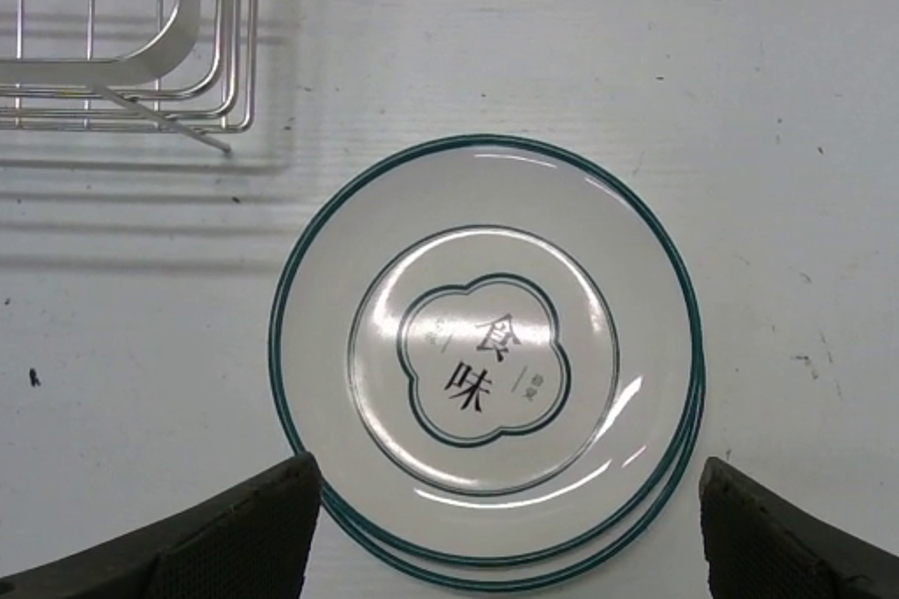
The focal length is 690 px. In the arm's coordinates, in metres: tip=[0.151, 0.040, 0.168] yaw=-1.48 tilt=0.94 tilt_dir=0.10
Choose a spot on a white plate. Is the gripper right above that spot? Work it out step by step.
White plate: pixel (487, 355)
Where the gripper would land: (522, 454)
Error right in the image ≈ -0.016 m
Error up in the image ≈ 0.043 m
Image right, in the arm's axes = (cos(yaw), sin(yaw)) = (cos(-1.48), sin(-1.48)) = (0.091, -0.996)
Image up, in the arm's axes = (-sin(yaw), cos(yaw)) = (0.996, 0.091)
Move = error right × image right + error up × image up = -0.016 × (0.091, -0.996) + 0.043 × (0.996, 0.091) = (0.041, 0.020) m
New position = tip + move = (0.151, 0.040) + (0.041, 0.020) = (0.192, 0.060) m
Distance to move = √(0.041² + 0.020²) = 0.046 m
Lined up (within 0.02 m)? 0.046 ≥ 0.02, so no
